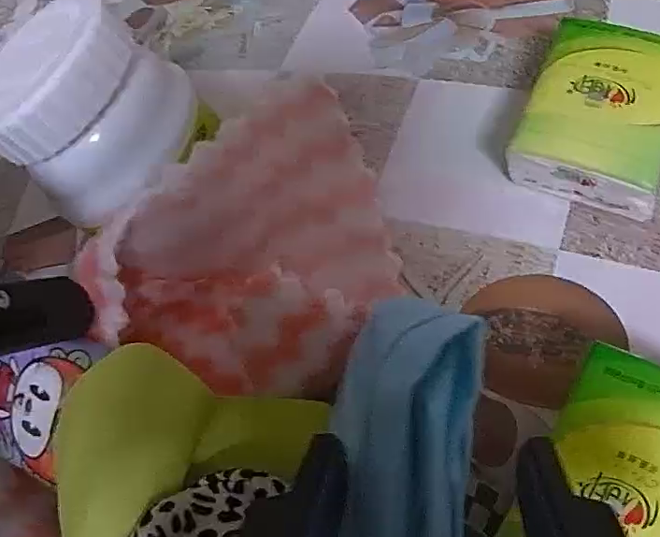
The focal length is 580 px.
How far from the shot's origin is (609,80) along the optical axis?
0.161m

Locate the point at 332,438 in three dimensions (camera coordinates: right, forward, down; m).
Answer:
(0.000, 0.109, 0.033)

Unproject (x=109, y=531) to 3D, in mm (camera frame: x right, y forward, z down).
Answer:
(-61, 135, 68)

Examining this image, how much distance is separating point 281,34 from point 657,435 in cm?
23.4

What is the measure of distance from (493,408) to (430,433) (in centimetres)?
6.7

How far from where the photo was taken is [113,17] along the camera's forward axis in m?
0.139

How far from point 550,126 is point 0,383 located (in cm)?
19.0

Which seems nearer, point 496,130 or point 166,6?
point 496,130

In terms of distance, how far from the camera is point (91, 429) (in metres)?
0.148

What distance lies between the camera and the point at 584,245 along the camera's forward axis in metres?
0.168

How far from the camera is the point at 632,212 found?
6.33 inches

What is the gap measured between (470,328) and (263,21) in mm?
225

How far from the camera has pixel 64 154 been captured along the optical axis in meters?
0.145

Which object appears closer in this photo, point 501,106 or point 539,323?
point 539,323

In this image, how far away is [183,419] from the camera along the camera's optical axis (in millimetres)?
154

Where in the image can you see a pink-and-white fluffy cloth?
(248, 258)

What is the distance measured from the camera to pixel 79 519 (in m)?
0.137

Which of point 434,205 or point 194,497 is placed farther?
point 434,205
